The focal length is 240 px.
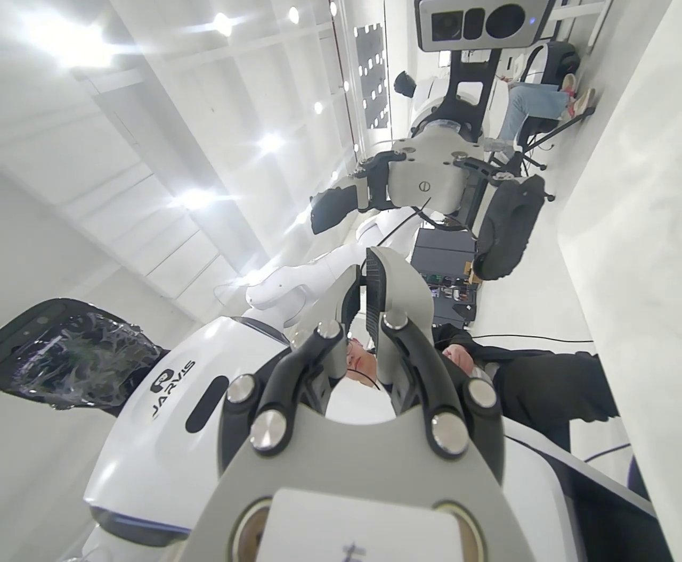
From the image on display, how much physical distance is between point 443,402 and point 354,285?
59mm

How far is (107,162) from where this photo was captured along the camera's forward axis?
301.4 centimetres

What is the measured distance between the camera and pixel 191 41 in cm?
340.7

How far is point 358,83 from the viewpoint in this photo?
5.831 m

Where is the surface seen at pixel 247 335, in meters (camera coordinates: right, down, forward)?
(-0.202, 0.128, 0.418)

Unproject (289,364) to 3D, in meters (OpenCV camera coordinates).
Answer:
(-0.023, 0.032, 0.075)

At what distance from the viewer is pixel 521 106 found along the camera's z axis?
5.984 feet

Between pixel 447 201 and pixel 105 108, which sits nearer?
pixel 447 201

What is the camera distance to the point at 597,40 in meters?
1.711

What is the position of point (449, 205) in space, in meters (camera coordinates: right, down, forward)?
(0.067, -0.044, 0.179)

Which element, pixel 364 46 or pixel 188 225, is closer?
pixel 188 225

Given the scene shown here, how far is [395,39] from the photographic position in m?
5.081

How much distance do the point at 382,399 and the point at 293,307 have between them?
28.8 cm

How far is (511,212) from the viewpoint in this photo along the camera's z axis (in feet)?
0.407

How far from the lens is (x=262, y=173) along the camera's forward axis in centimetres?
454.2

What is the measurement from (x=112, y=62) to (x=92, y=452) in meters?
4.666

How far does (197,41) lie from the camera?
11.375 feet

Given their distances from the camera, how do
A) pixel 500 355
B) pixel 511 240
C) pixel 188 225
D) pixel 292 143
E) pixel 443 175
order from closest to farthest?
pixel 511 240
pixel 443 175
pixel 500 355
pixel 188 225
pixel 292 143

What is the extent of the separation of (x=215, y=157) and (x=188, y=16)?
182.3cm

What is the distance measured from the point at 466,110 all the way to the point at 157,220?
4638 mm

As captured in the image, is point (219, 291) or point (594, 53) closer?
point (594, 53)

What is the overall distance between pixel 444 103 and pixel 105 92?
15.186 ft

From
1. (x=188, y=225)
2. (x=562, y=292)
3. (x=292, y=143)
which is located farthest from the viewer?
(x=292, y=143)
